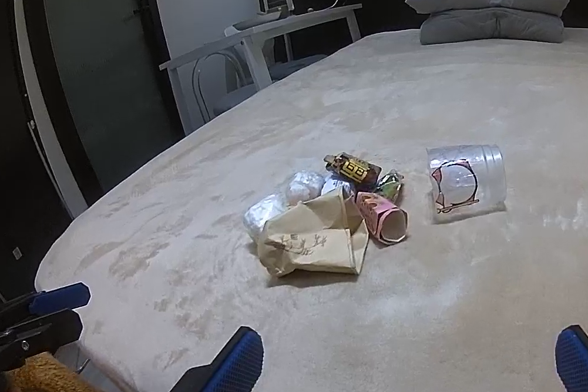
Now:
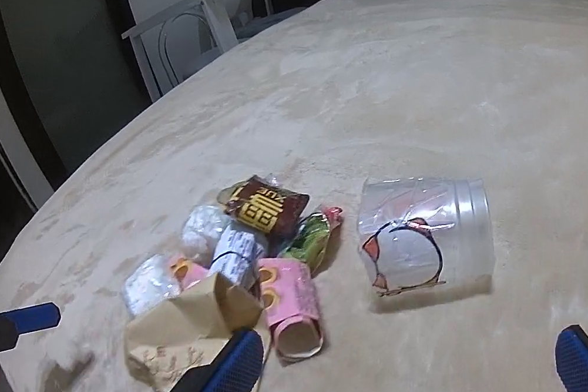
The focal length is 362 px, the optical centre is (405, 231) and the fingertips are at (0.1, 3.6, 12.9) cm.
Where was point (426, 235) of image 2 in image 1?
[468, 168]
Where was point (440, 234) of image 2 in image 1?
[476, 169]
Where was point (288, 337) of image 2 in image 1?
[388, 224]
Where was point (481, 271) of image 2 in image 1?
[499, 194]
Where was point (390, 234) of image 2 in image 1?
[448, 167]
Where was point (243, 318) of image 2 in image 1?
[352, 220]
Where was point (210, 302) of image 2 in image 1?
[338, 201]
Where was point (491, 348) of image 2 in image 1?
[510, 232]
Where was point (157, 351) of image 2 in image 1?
[291, 236]
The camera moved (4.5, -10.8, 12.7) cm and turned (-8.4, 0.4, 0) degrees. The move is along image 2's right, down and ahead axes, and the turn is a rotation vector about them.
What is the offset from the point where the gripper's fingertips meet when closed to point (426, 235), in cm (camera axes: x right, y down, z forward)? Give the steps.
Same point in image 1: (468, 168)
Lens distortion: small
With the camera's turn undone = (468, 168) rotated by (8.4, -0.4, 0) degrees = (468, 112)
Parallax in y = 112 - 235 = -123 px
Pixels from centre = 112 - 231 = -119 px
Depth = (focal length × move down - pixels from centre × move ahead) / parallax = (362 × (-10.8) - (-119) × 12.7) / (-123) = (-3909.6 - (-1511.3)) / (-123) = -2398.3 / (-123) = 19.5 cm
Right of the camera = (x - centre x) × depth / focal length = (426 - 405) × 19.5 / 362 = 1.1 cm
Down from the camera = (y - centre y) × depth / focal length = (235 - 231) × 19.5 / 362 = 0.2 cm
From the fingertips = (right, down, depth) - fingertips = (1.1, 0.2, 19.5) - (0.1, 3.6, 12.9) = (1.0, -3.4, 6.6) cm
Between the fingers? no
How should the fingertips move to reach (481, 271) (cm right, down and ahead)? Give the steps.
Same point in image 1: (499, 194)
Lens distortion: small
With the camera's turn undone = (499, 194) rotated by (8.4, -0.4, 0) degrees = (499, 139)
Parallax in y = 139 - 271 = -132 px
Pixels from centre = 139 - 231 = -92 px
Depth = (focal length × move down - pixels from centre × move ahead) / parallax = (362 × (-10.8) - (-92) × 12.7) / (-132) = (-3909.6 - (-1168.4)) / (-132) = -2741.2 / (-132) = 20.8 cm
Right of the camera = (x - centre x) × depth / focal length = (481 - 405) × 20.8 / 362 = 4.4 cm
Down from the camera = (y - centre y) × depth / focal length = (271 - 231) × 20.8 / 362 = 2.3 cm
From the fingertips = (right, down, depth) - fingertips = (4.4, 2.3, 20.8) - (0.1, 3.6, 12.9) = (4.3, -1.3, 7.9) cm
Between the fingers? no
